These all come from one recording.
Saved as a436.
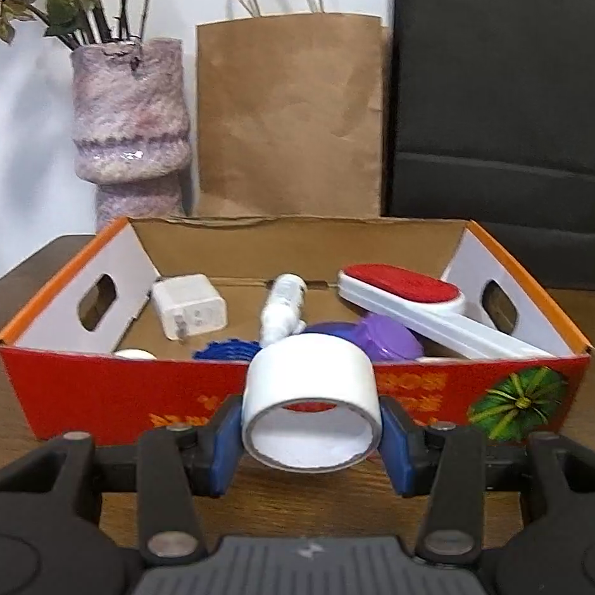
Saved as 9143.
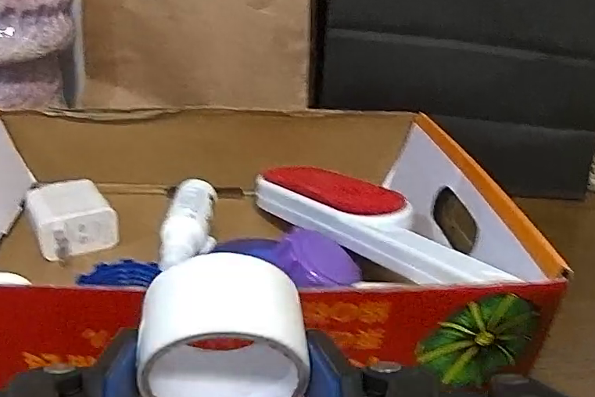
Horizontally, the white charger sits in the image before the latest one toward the left.
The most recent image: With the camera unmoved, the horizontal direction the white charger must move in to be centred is right.
